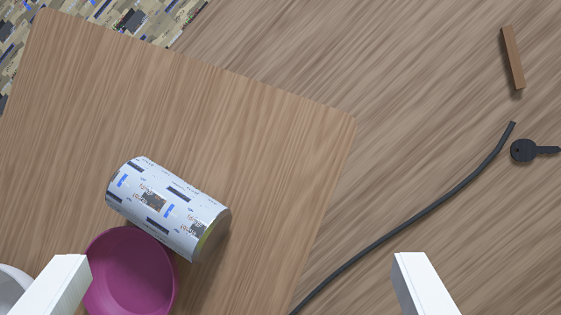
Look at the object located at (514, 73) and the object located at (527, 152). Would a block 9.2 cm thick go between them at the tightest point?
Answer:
no
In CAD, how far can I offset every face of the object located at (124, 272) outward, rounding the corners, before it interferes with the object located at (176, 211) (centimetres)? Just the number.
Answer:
0.6
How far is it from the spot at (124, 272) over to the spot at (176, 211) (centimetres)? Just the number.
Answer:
14.4
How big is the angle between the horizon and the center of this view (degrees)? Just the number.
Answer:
76
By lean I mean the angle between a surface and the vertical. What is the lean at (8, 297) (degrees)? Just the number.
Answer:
90
